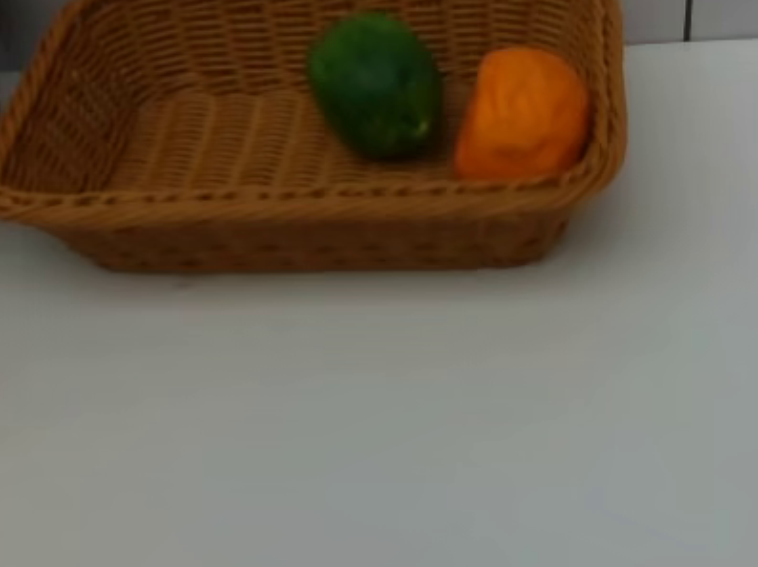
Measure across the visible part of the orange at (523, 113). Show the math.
Actual size ≈ 6.0 cm
Endpoints: (466, 113), (589, 113)
Apparent size = 589 - 466 = 123 px
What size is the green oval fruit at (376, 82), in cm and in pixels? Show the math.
Actual size ≈ 7.7 cm
Endpoints: (345, 20), (412, 153)
Apparent size = √((412 - 345)² + (153 - 20)²) = 149 px
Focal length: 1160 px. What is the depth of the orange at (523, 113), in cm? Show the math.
Depth = focal length × actual size / apparent size = 1160 × 6.0 / 123 = 56.6 cm
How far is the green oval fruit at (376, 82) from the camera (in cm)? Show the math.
Depth = focal length × actual size / apparent size = 1160 × 7.7 / 149 = 59.9 cm
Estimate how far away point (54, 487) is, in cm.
50.3
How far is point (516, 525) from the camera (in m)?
0.472
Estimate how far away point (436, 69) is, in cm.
62.8
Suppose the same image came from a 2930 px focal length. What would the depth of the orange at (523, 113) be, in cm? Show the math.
Depth = focal length × actual size / apparent size = 2930 × 6.0 / 123 = 142.9 cm
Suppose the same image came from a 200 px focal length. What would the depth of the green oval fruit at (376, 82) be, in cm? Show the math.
Depth = focal length × actual size / apparent size = 200 × 7.7 / 149 = 10.3 cm
